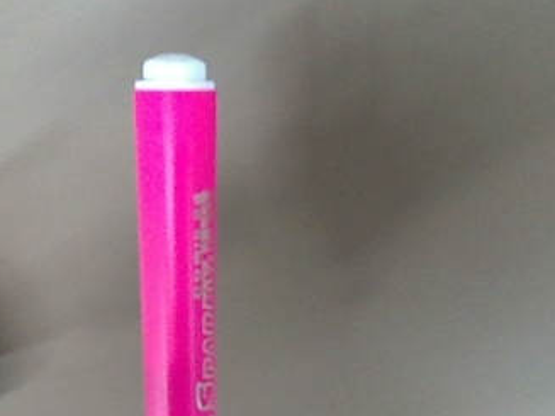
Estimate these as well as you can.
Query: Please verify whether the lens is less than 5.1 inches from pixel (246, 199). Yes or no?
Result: no
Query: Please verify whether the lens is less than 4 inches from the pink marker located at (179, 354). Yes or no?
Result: no
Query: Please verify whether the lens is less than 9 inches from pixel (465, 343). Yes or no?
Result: no
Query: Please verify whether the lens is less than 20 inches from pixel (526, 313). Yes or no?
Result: yes
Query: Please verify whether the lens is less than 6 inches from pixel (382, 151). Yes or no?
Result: no
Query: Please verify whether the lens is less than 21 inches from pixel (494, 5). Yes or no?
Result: yes
